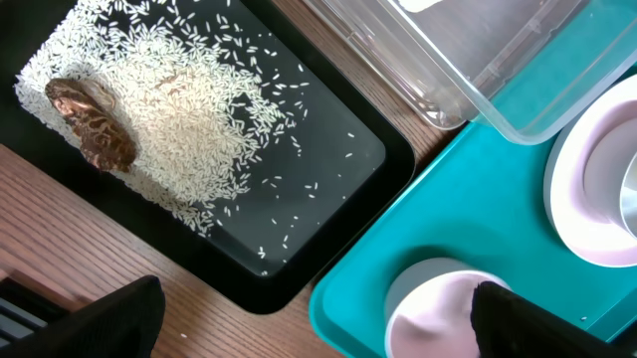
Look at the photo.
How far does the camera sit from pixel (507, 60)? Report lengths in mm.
Somewhere near 268 millimetres.
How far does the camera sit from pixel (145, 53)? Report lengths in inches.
Close to 9.4 inches.
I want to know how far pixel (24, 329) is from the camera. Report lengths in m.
Pixel (24, 329) sits about 0.263 metres away.
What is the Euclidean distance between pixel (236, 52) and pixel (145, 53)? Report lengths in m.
My estimate is 0.066 metres.
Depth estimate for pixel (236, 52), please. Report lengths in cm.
It's roughly 24.6 centimetres from the lens.
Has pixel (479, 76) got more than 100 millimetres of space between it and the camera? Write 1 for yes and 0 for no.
1
